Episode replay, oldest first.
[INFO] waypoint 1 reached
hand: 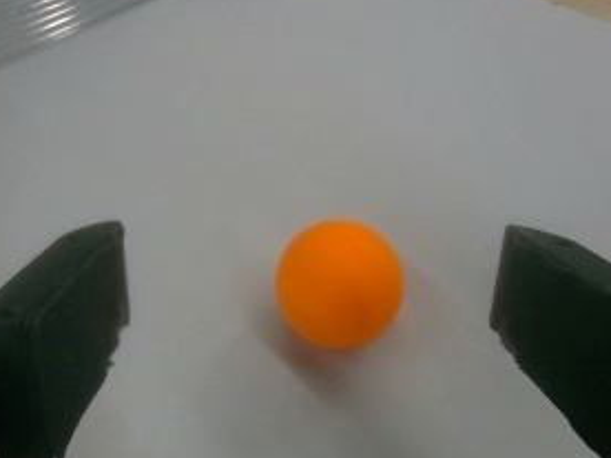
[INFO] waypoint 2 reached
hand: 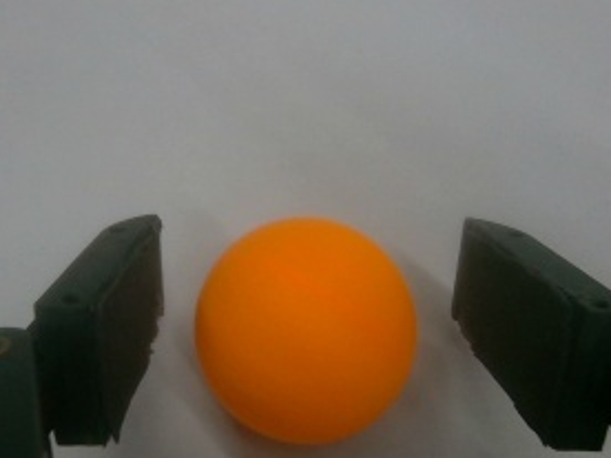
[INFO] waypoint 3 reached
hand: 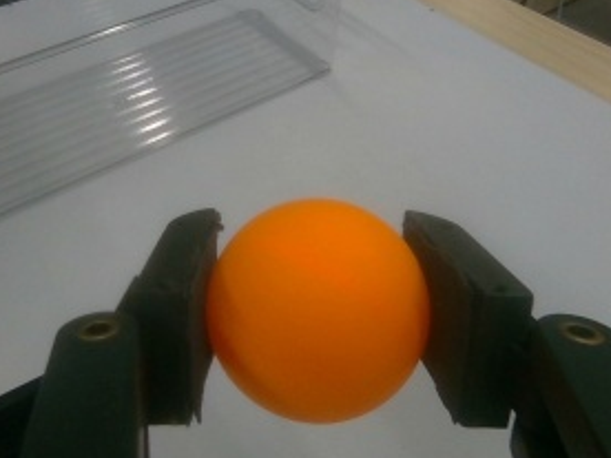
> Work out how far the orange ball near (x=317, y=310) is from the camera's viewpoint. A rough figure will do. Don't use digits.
Seventy-three millimetres.
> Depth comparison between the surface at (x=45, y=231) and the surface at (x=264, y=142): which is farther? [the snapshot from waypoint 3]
The surface at (x=264, y=142).
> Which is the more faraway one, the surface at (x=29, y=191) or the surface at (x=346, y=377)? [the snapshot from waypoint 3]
The surface at (x=29, y=191).
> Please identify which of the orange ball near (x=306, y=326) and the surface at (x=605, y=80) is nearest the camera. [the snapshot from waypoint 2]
The orange ball near (x=306, y=326).
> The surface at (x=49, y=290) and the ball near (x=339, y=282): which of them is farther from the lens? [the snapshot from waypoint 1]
The ball near (x=339, y=282).
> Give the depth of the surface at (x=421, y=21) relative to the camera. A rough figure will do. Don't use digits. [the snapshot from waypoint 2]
One hundred sixty-four millimetres.
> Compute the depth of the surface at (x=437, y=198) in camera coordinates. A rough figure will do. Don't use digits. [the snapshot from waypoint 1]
Two hundred seven millimetres.
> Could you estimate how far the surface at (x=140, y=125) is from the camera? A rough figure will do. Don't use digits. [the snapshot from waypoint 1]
Two hundred thirty-two millimetres.
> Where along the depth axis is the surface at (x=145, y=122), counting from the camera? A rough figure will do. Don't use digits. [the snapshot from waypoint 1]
Two hundred thirty-three millimetres.
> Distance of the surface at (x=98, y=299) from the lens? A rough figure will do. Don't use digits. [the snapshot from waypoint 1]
Seventy-eight millimetres.
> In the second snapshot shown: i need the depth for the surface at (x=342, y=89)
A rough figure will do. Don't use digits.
One hundred forty-nine millimetres.
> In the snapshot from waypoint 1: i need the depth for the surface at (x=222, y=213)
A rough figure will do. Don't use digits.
Two hundred millimetres.
